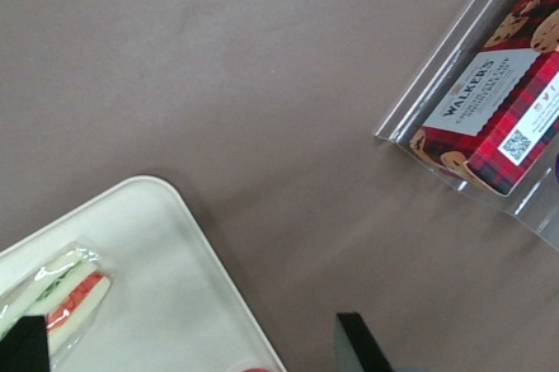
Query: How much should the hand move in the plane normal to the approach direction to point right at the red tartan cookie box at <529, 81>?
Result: 0.201 metres to the right and 0.077 metres up
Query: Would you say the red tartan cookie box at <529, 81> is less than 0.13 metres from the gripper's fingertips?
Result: no
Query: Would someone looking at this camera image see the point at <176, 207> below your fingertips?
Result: no
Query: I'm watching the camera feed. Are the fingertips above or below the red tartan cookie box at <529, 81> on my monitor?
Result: below
